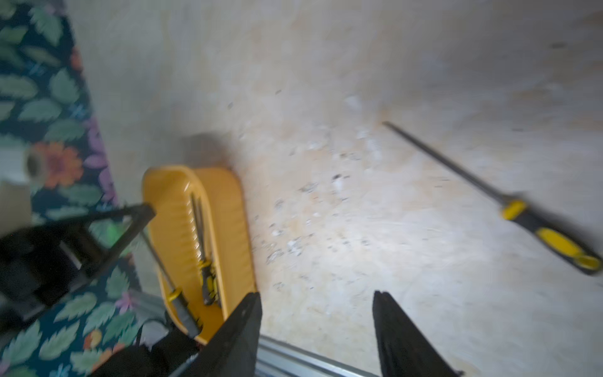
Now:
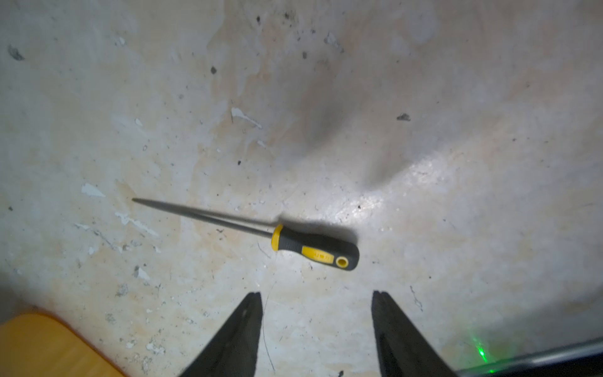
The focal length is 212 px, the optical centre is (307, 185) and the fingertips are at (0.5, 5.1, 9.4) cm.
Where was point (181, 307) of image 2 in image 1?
[348, 225]
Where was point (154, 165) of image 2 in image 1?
[428, 102]
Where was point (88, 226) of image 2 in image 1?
[325, 127]
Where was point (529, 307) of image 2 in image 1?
out of view
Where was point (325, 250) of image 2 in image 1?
[573, 242]
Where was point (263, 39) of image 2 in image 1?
out of view
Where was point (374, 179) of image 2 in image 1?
out of view
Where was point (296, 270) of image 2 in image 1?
[496, 249]
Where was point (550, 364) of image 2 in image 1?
out of view
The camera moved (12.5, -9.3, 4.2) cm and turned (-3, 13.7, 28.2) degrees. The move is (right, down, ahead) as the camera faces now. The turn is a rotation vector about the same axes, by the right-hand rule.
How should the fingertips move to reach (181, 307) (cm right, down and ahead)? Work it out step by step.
Match in image 1: (348, 225)
Lens distortion: small
Corrected for the turn = (348, 225) rotated by (3, -13.7, -28.2) degrees = (310, 202)
Parallax in x = 310 - 181 = 129 px
Pixels from centre = 310 - 307 = 3 px
Depth = (focal length * move right - pixels from centre * move ahead) / parallax = (212 * 12.5 - 3 * 4.2) / 129 = (2650 - 12.6) / 129 = 2637.4 / 129 = 20.4 cm
Right of the camera: about -12.1 cm
Down from the camera: about 10.9 cm
From the fingertips = (right, down, depth) - fingertips = (-12.1, 10.9, 20.4) - (0.5, 5.1, 9.4) = (-12.6, 5.8, 11.0) cm
Is that point where the fingertips would close? no
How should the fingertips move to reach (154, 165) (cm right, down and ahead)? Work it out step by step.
Match in image 1: (428, 102)
Lens distortion: small
Corrected for the turn = (428, 102) rotated by (3, -13.7, -28.2) degrees = (320, 62)
Parallax in x = 320 - 154 = 166 px
Pixels from centre = 320 - 307 = 13 px
Depth = (focal length * move right - pixels from centre * move ahead) / parallax = (212 * 12.5 - 13 * 4.2) / 166 = (2650 - 54.6) / 166 = 2595.4 / 166 = 15.6 cm
Right of the camera = (x - centre x) * depth / focal length = (154 - 307) * 15.6 / 212 = -11.3 cm
Down from the camera = (y - centre y) * depth / focal length = (165 - 185) * 15.6 / 212 = -1.5 cm
From the fingertips = (right, down, depth) - fingertips = (-11.3, -1.5, 15.6) - (0.5, 5.1, 9.4) = (-11.8, -6.6, 6.2) cm
Is that point where the fingertips would close? no
